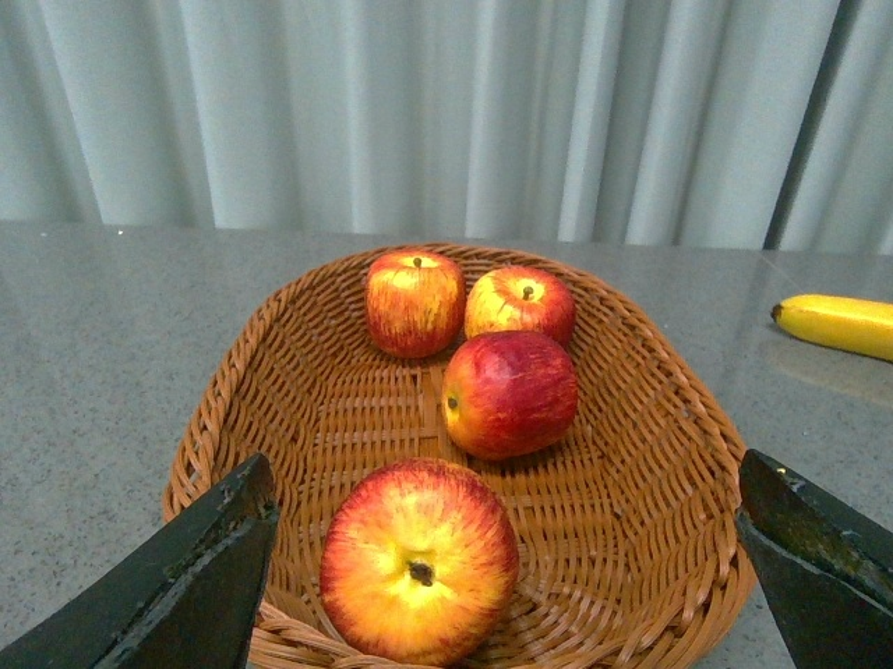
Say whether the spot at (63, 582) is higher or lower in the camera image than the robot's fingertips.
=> Lower.
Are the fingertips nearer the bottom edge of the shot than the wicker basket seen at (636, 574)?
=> No.
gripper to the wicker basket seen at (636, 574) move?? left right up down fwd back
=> 7.3cm right / 13.5cm down / 7.7cm forward.
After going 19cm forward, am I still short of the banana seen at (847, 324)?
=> Yes.
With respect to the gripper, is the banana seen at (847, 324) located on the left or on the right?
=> Right.
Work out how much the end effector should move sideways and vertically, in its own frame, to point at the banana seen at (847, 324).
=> 30.4cm right / 13.2cm down.
